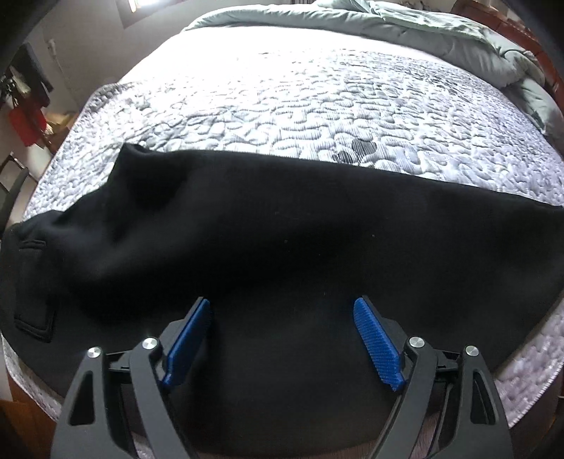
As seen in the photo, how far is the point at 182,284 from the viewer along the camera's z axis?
117 mm

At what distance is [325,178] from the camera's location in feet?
0.437

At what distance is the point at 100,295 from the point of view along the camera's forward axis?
10.8 centimetres

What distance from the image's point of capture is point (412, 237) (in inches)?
4.75

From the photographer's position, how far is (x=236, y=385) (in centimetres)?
9.5

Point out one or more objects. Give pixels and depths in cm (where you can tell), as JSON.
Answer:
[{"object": "grey-green comforter", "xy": [405, 31]}, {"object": "quilted mattress", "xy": [282, 99], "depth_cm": 22.4}]

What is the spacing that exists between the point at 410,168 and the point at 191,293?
0.200 m

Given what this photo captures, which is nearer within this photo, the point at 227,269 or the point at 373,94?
the point at 227,269

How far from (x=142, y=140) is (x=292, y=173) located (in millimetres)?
208

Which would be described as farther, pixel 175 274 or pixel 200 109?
pixel 200 109

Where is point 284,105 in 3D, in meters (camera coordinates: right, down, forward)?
(0.003, -0.155, 0.216)

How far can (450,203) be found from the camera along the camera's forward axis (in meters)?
0.126

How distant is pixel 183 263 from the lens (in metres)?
0.117

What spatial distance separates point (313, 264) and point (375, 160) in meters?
0.115

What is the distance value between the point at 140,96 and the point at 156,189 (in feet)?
1.236

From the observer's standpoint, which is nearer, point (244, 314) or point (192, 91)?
point (244, 314)

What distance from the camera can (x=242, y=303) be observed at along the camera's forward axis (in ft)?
0.382

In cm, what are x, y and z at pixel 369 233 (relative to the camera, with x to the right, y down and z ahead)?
(5.4, -0.4, 12.4)
